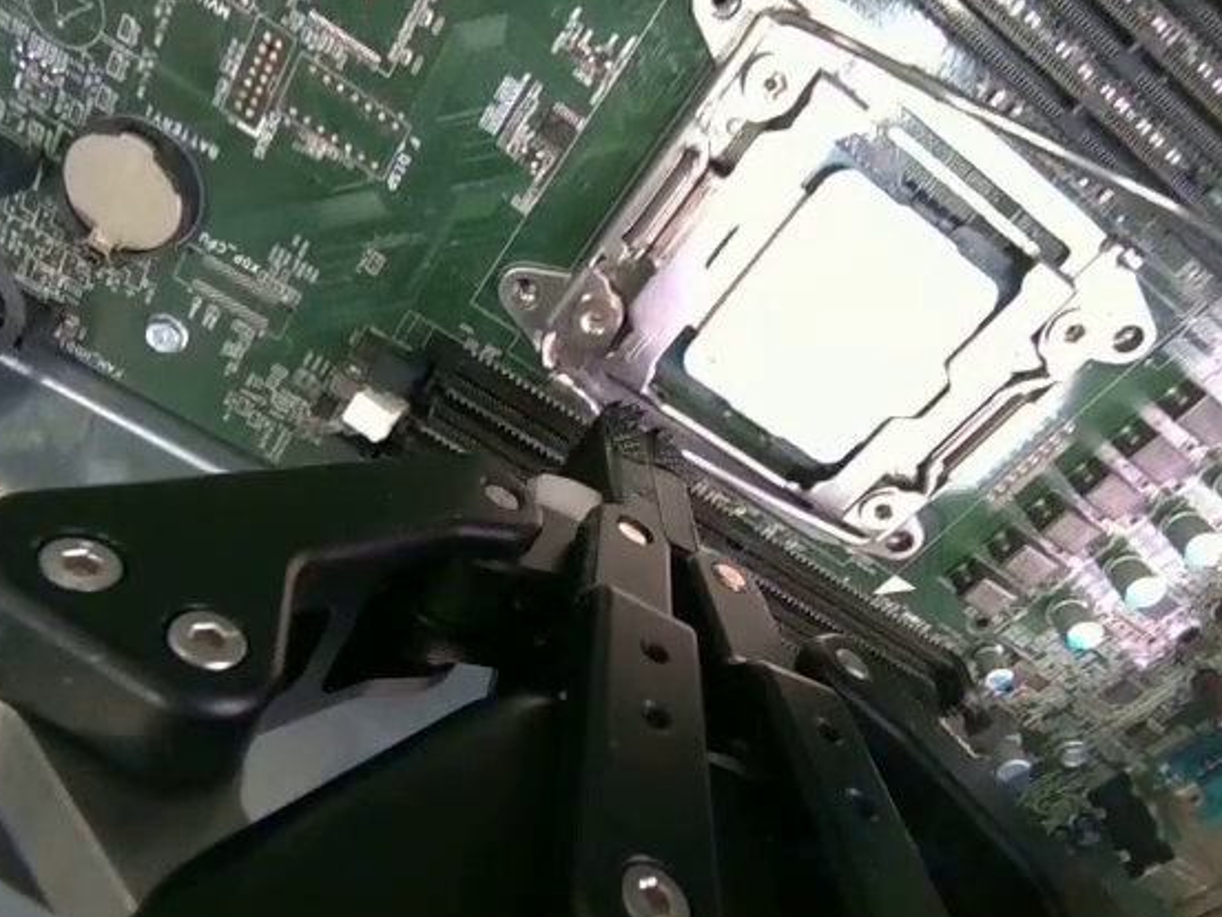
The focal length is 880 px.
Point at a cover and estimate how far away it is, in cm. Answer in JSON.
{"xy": [1074, 326], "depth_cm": 15.2}
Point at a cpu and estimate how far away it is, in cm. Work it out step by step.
Position in the image: (835, 313)
Endpoints: (763, 427), (928, 224)
Apparent size = sqrt((928 - 763)^2 + (427 - 224)^2) = 262 px
True size ≈ 4.3 cm
Depth = focal length * true size / apparent size = 880 * 4.3 / 262 = 14.4 cm
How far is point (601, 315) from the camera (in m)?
0.155
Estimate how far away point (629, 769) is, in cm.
7.4
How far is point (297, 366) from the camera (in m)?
0.170
